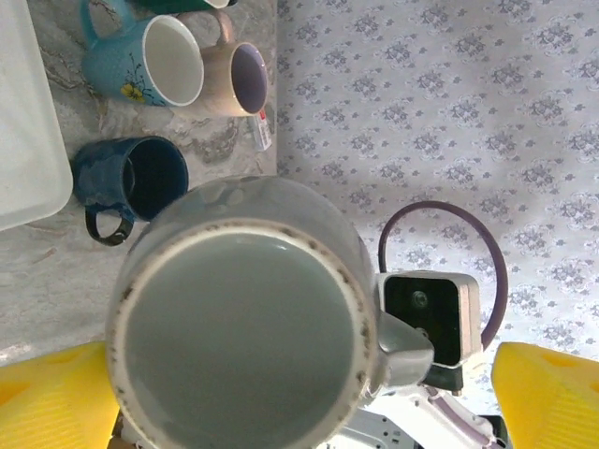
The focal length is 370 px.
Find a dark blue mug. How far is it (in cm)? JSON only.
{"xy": [136, 182], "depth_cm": 42.9}
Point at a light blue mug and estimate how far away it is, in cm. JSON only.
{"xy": [140, 66], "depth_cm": 32.9}
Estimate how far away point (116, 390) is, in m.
0.08
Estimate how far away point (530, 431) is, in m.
0.08
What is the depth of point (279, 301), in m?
0.08
